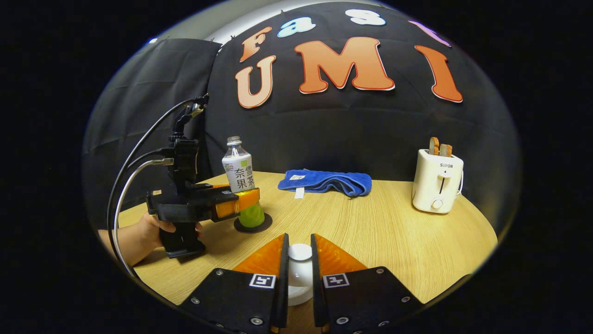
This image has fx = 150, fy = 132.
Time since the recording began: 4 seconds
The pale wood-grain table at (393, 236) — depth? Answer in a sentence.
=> I'd estimate 20.6 cm.
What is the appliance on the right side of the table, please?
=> It is a toaster with slices of bread in it.
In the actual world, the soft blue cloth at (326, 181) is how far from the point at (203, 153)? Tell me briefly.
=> Just about 86.1 cm.
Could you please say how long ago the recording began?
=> 4 seconds ago.
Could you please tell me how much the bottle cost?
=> Sorry, I can't tell from the photo.
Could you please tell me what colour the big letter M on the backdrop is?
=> The big letter M is orange.
